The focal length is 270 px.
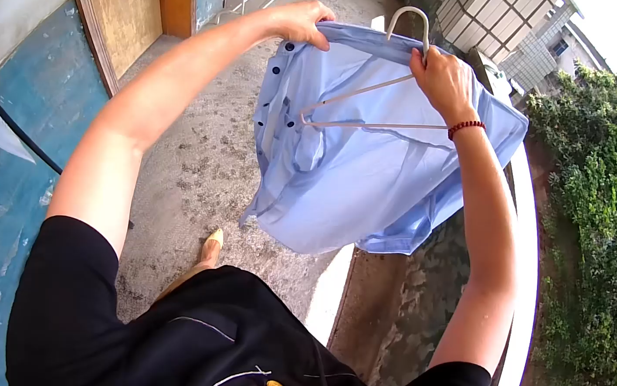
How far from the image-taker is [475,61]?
1250 millimetres

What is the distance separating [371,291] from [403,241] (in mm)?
981

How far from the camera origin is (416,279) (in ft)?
4.65

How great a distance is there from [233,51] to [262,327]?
0.31 m

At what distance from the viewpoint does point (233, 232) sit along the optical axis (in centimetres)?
135.2

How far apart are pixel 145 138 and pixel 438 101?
0.35 m

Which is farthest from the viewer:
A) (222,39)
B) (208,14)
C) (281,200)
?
(208,14)

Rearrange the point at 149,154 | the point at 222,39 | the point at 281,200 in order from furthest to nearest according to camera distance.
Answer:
the point at 149,154, the point at 281,200, the point at 222,39

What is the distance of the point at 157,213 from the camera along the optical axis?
1254 millimetres

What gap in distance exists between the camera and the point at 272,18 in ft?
0.84

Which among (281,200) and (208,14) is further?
(208,14)

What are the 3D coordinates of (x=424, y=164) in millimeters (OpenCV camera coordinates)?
(231, -56, 496)

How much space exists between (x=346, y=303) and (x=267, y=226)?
89.2 cm

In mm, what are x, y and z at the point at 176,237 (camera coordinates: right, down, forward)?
(-675, 228, 1248)

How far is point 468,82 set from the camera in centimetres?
29.5

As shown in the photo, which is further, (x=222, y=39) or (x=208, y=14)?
(x=208, y=14)

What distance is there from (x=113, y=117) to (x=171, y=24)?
1.99 metres

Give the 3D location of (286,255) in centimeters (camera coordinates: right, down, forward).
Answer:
(-11.8, 34.3, 143.8)

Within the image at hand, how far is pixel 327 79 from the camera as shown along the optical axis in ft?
1.39

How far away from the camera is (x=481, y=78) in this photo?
1.17 meters

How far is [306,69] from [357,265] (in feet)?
4.41

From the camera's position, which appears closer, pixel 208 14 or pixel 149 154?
pixel 149 154

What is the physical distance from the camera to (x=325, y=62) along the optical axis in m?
0.39
